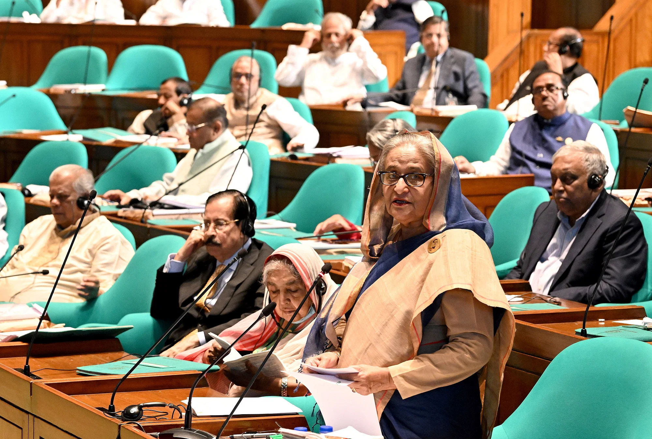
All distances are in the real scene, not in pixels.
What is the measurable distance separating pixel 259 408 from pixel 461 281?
0.77 metres

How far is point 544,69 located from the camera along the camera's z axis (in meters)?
12.0

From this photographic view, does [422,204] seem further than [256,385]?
No

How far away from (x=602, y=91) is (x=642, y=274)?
248 inches

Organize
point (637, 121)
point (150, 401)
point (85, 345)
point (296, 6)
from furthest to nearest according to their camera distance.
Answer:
point (296, 6) > point (637, 121) > point (85, 345) > point (150, 401)

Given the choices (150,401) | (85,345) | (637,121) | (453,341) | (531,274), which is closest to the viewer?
(453,341)

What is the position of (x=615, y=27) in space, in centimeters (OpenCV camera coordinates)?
(211, -140, 1414)

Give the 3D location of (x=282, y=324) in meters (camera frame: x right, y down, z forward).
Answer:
(-0.12, 0.30, 5.48)

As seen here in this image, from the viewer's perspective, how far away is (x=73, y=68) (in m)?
15.1

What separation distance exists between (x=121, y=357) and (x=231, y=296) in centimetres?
63

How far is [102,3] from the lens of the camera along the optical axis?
54.1ft

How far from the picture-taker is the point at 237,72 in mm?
11461

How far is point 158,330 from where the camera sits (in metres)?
6.74

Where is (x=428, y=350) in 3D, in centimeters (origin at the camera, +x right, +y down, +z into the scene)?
(21, 27, 394)

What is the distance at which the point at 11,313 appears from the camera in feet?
21.5

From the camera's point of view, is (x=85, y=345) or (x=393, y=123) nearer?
(x=85, y=345)

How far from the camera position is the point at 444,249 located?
3.94 metres

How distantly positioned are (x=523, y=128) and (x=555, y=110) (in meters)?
0.30

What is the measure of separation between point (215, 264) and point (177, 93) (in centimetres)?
622

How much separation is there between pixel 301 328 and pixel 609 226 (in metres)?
1.51

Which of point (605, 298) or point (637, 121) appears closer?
point (605, 298)

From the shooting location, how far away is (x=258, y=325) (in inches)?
227

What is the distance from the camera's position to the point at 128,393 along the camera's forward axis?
4.83 meters
